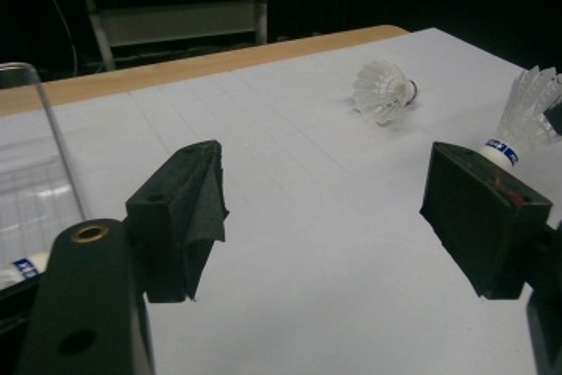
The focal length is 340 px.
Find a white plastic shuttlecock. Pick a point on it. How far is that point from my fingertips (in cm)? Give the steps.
Where the fingertips would meet: at (323, 173), depth ≈ 10.8 cm
White plastic shuttlecock: at (384, 91), depth ≈ 36.8 cm
Forward = object depth - fingertip depth = 36.8 - 10.8 = 26.0 cm
Right of the fingertips ≈ 7.9 cm
Down from the fingertips ≈ -10.0 cm
Total distance = √(forward² + right² + down²) = √(26.0² + 7.9² + (-10.0)²) = 29.0 cm
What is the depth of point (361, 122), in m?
0.36
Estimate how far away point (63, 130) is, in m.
0.30
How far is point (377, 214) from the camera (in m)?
0.26
